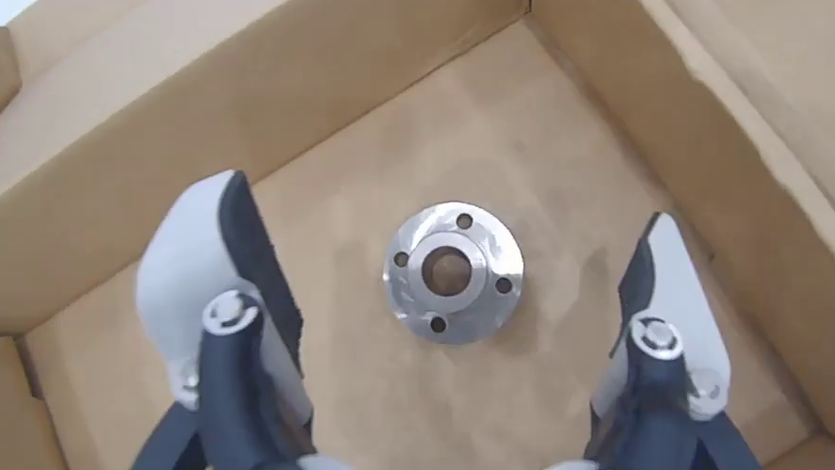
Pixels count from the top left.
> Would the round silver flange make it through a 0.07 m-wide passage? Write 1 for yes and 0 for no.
1
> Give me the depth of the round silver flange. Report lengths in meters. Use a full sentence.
From where the picture was taken, the round silver flange is about 0.175 m away.
